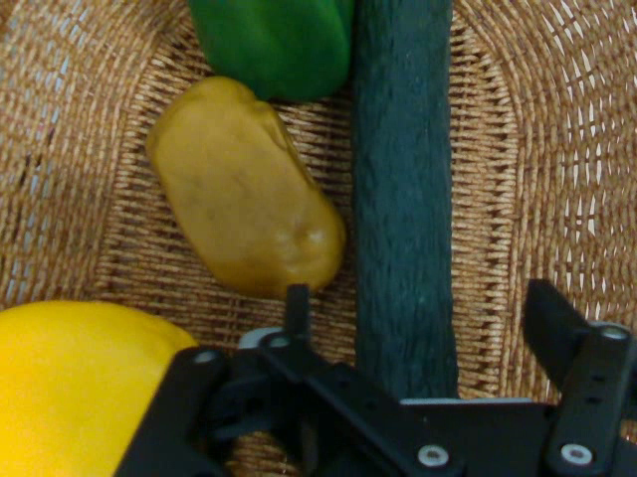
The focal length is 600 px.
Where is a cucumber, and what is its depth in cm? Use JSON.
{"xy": [405, 343], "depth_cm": 19.9}
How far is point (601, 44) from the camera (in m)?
0.239
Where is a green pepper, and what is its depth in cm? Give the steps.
Position in the image: (286, 49)
Opposite edges: (203, 50), (349, 50)
Span in pixels = 349 - 203 = 146 px
Real span ~ 5.6 cm
Distance = focal length * real span / span in pixels = 600 * 5.6 / 146 = 23.0 cm
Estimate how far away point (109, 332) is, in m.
0.191
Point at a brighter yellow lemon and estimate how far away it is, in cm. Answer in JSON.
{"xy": [83, 365], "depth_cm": 18.4}
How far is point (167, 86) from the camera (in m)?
0.274
